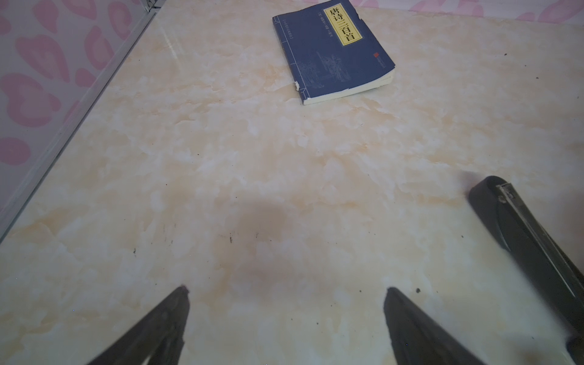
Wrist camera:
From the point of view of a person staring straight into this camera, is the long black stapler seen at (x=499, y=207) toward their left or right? left
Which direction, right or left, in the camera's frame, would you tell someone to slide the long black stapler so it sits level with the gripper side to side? left
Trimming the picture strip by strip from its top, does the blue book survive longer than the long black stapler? no
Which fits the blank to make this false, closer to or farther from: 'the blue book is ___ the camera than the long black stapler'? closer to
